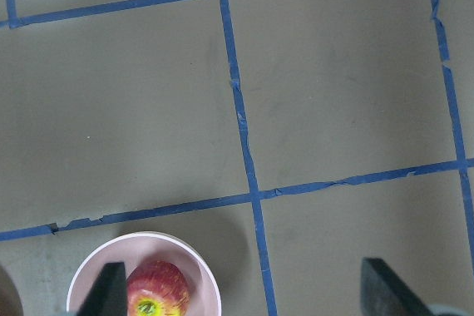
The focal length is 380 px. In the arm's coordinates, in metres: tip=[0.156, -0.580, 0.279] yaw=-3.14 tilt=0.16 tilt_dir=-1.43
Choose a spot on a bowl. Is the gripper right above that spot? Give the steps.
Bowl: pixel (137, 248)
Spot straight below the gripper: (229, 196)
Offset right in the picture: about -0.105 m
Offset up in the picture: about -0.057 m
Picture right, in the arm's axes = (cos(yaw), sin(yaw)) = (cos(-3.14), sin(-3.14)) = (-1.000, -0.002)
Picture up, in the arm's axes = (-sin(yaw), cos(yaw)) = (0.002, -1.000)
Move = offset right * picture right + offset up * picture up = -0.105 * (-1.000, -0.002) + (-0.057) * (0.002, -1.000) = (0.105, 0.057) m
New position = tip + move = (0.156, -0.580) + (0.105, 0.057) = (0.261, -0.523) m
Distance to move = sqrt(0.105^2 + 0.057^2) = 0.119 m
Lined up (within 0.02 m)? 0.119 >= 0.02, so no
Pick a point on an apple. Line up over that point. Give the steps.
Apple: pixel (157, 287)
Spot straight below the gripper: (229, 196)
Offset right in the picture: about -0.075 m
Offset up in the picture: about -0.085 m
Picture right, in the arm's axes = (cos(yaw), sin(yaw)) = (cos(-3.14), sin(-3.14)) = (-1.000, -0.002)
Picture up, in the arm's axes = (-sin(yaw), cos(yaw)) = (0.002, -1.000)
Move = offset right * picture right + offset up * picture up = -0.075 * (-1.000, -0.002) + (-0.085) * (0.002, -1.000) = (0.075, 0.085) m
New position = tip + move = (0.156, -0.580) + (0.075, 0.085) = (0.231, -0.495) m
Distance to move = sqrt(0.075^2 + 0.085^2) = 0.113 m
Already lined up (within 0.02 m)? 0.113 >= 0.02, so no
